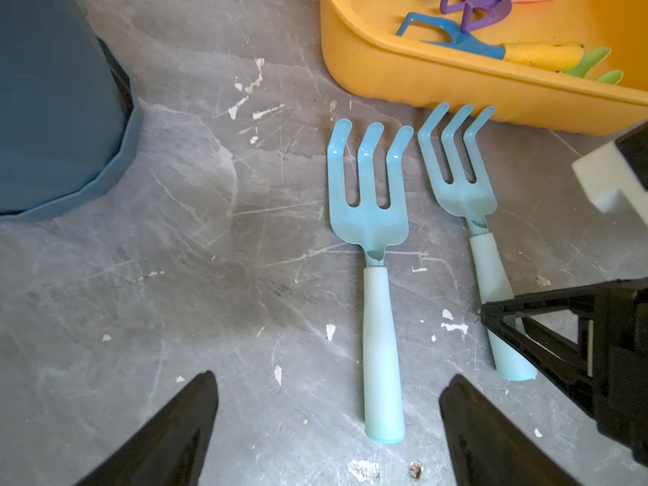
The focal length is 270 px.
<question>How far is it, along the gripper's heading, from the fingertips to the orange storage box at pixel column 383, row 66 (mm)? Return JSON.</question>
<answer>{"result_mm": 158}</answer>
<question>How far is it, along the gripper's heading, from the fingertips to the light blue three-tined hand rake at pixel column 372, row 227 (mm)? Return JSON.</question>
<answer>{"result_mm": 126}</answer>
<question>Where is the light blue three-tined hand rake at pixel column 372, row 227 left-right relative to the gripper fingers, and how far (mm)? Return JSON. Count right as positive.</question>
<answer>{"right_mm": 37}</answer>
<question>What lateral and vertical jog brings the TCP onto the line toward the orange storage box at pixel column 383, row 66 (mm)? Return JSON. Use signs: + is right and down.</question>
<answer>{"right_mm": 41, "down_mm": -101}</answer>
